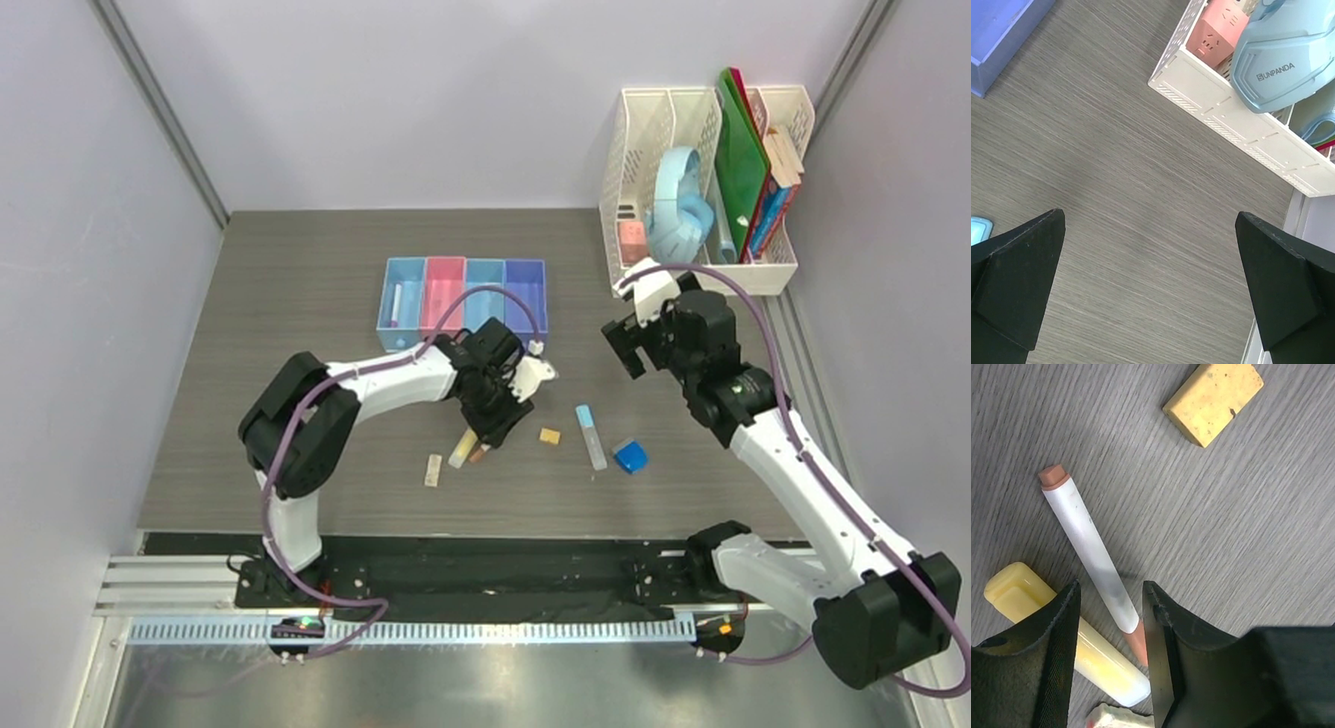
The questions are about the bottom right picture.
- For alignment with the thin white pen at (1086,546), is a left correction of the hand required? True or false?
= True.
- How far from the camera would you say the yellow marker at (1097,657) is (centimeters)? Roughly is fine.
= 15
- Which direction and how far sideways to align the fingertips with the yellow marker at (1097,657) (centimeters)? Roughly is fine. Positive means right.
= -1
